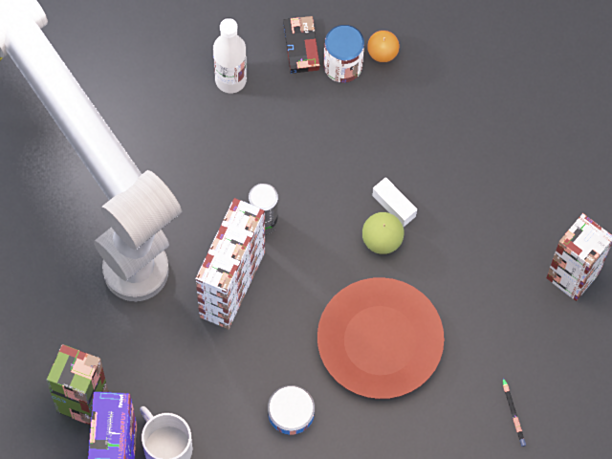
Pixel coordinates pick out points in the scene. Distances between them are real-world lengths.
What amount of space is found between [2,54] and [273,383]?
2.521 ft

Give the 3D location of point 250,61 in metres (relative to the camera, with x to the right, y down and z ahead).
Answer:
(-0.108, -0.323, 4.281)

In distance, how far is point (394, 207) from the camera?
4.138 m

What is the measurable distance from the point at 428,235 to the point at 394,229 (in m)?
0.097

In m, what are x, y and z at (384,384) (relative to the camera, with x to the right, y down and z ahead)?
(0.143, 0.283, 4.045)

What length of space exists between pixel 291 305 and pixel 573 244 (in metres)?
0.539

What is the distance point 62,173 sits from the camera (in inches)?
165.12

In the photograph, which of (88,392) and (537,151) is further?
(537,151)

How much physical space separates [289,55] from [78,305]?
24.85 inches

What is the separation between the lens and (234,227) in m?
3.929

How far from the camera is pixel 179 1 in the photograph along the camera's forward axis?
4324 millimetres

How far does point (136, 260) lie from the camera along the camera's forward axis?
3952mm

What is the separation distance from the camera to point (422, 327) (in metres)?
4.088

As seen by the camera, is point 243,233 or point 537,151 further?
point 537,151

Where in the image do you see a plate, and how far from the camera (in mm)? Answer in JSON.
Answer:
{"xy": [381, 338], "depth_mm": 4084}

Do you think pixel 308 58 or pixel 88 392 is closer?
pixel 88 392

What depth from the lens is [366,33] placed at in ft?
14.125

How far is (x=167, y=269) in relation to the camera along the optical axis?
4.098 m
